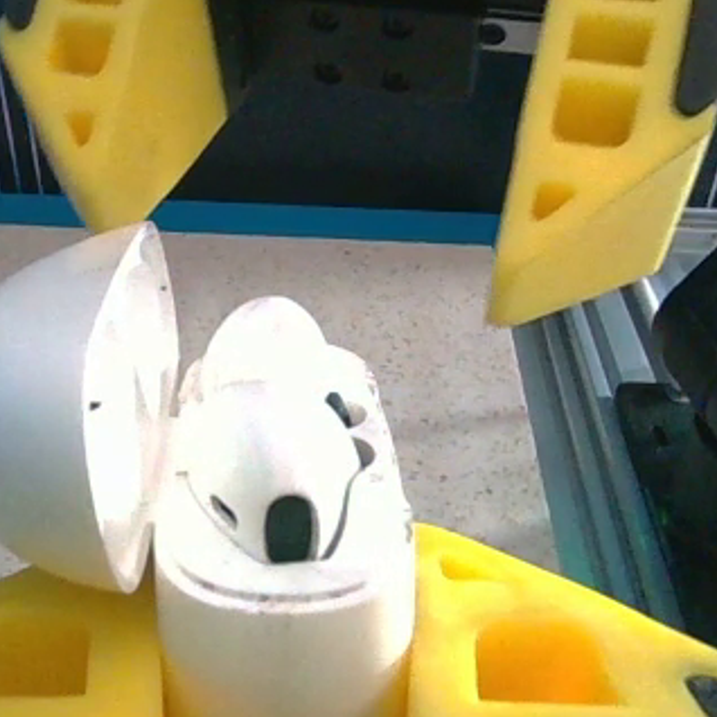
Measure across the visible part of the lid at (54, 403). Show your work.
Physical size ≈ 2.7 cm
Endpoints: (28, 559), (82, 241)
Apparent size = √((82 - 28)² + (559 - 241)²) = 323 px
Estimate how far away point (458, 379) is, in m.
0.527
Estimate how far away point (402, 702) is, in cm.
6.6
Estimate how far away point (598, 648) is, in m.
0.064
